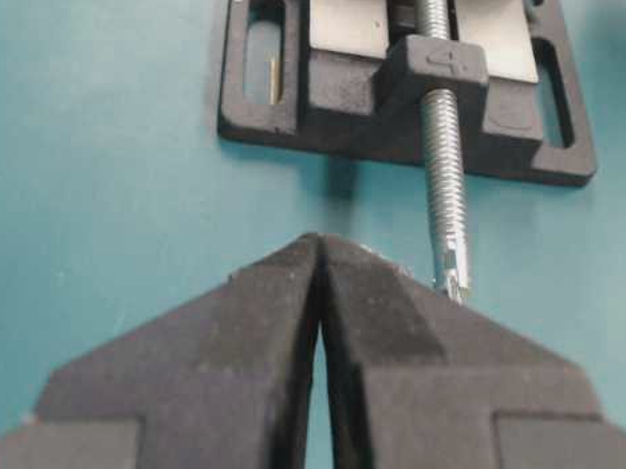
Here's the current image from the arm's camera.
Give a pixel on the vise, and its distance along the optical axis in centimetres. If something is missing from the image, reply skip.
[347, 113], 34 cm
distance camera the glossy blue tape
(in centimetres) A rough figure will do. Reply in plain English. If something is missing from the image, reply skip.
skip
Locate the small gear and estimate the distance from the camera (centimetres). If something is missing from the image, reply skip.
skip
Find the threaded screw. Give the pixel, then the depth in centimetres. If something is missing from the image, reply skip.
[441, 153], 31 cm
